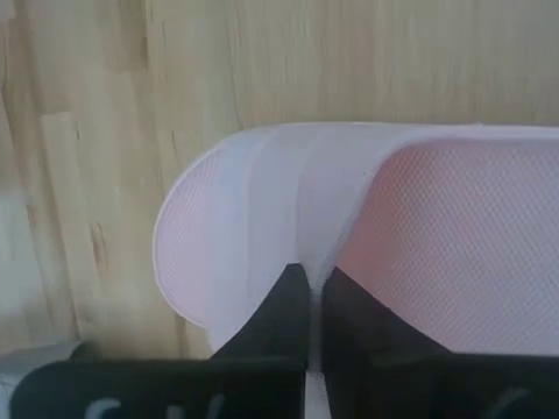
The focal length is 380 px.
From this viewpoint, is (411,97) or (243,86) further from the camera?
(243,86)

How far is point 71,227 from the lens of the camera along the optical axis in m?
0.330

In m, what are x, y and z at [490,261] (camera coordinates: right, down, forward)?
(0.072, 0.018, 0.129)

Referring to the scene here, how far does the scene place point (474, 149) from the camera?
0.120 m

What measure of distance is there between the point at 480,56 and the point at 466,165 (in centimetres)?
4.2

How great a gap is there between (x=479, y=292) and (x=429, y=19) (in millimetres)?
99

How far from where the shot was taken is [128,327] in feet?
1.057

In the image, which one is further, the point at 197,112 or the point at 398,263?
the point at 197,112

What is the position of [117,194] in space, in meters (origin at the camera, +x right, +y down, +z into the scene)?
(-0.127, -0.011, 0.293)

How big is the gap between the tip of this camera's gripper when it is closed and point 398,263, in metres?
0.044

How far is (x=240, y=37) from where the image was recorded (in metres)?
0.216

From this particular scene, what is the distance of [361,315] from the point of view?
0.073 meters

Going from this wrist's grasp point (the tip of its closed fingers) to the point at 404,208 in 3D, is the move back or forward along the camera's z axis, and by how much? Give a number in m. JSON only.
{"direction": "forward", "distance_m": 0.022}

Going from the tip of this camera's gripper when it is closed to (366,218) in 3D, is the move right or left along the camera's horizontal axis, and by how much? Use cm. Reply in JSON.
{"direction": "right", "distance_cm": 2.1}

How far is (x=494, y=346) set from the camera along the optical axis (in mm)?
132

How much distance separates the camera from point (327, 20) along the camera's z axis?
153mm

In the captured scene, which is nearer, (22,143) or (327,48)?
(327,48)

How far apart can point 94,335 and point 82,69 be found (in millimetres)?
235

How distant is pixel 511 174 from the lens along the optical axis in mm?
120

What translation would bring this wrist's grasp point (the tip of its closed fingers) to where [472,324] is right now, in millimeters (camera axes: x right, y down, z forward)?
(60, 22, 26)

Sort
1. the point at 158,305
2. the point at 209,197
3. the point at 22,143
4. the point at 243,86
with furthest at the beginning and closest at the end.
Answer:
the point at 22,143 > the point at 158,305 > the point at 243,86 > the point at 209,197

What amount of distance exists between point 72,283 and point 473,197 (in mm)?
347

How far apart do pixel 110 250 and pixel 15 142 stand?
14.4 cm

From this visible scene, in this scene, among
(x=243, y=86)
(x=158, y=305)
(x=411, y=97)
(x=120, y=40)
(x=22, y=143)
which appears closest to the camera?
(x=411, y=97)

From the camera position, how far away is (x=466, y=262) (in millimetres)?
131

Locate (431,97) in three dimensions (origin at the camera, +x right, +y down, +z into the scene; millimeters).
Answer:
(57, -42, 141)

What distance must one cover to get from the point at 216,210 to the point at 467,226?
0.331 feet
